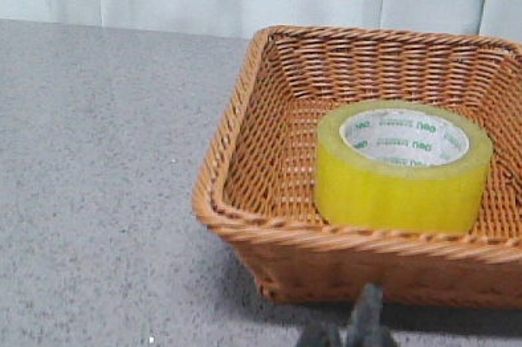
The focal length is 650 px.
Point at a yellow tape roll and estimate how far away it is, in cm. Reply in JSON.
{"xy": [375, 182], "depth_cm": 36.7}
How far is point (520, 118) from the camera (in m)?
0.51
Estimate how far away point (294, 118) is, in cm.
54.8
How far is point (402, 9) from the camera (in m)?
0.74
